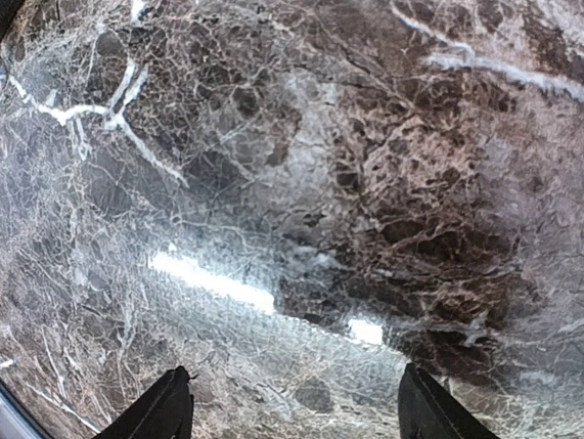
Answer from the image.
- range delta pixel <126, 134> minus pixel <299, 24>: 1.4 in
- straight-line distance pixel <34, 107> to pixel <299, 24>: 6.3 in
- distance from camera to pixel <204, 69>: 4.3 in
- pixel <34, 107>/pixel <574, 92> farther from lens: Pixel <34, 107>
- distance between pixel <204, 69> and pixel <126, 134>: 1.8 in
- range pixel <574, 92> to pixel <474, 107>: 1.2 in
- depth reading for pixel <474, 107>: 3.2 in
